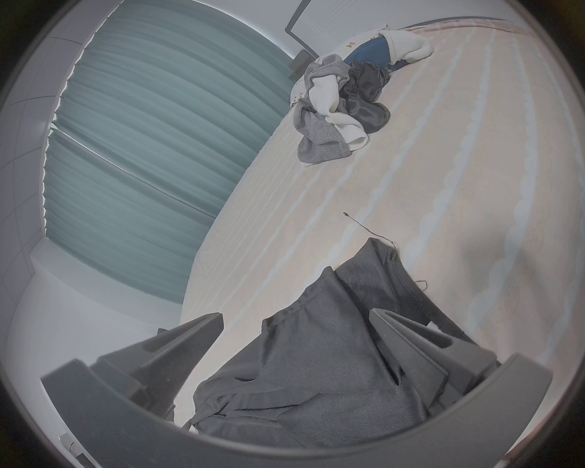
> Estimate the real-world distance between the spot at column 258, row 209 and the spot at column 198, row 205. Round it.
1.30m
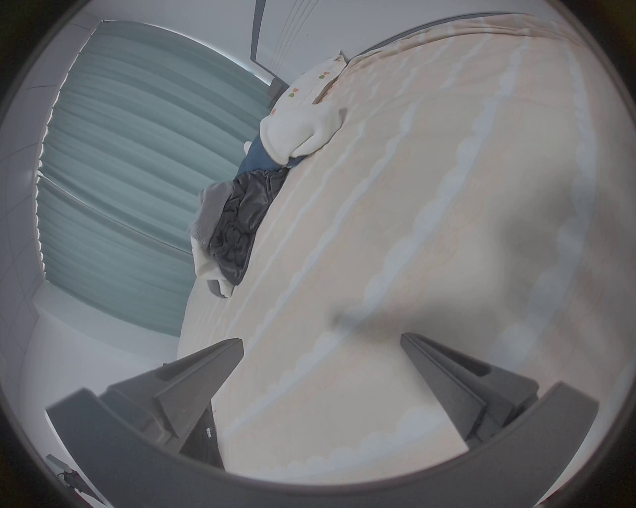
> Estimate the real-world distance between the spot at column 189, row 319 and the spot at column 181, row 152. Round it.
1.29m
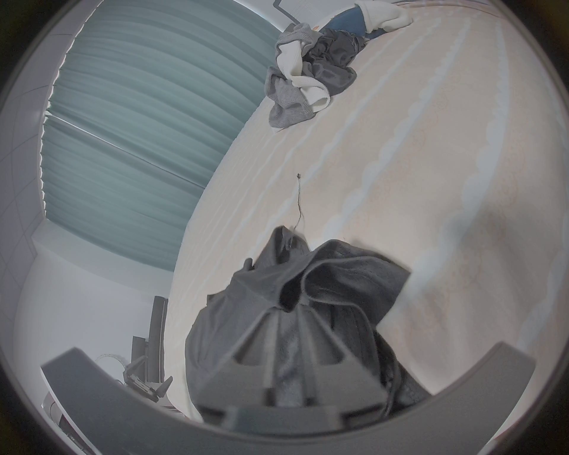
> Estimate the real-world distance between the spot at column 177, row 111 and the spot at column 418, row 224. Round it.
1.71m
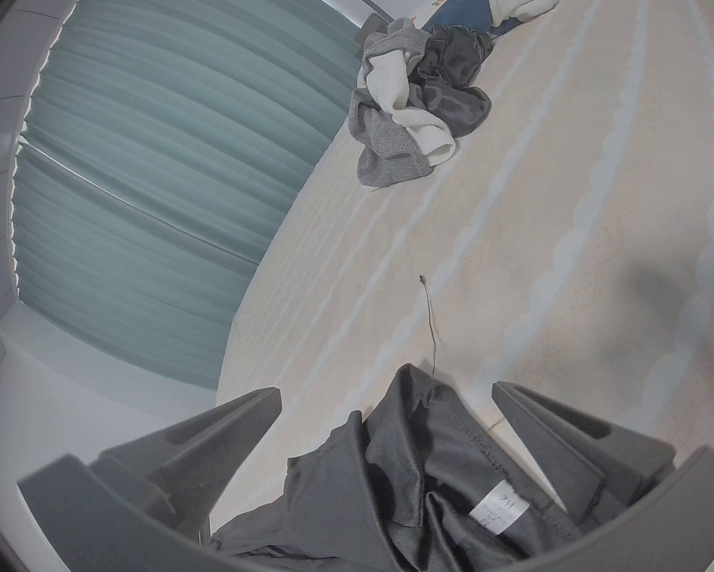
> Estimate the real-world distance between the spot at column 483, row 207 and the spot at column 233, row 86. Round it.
1.60m
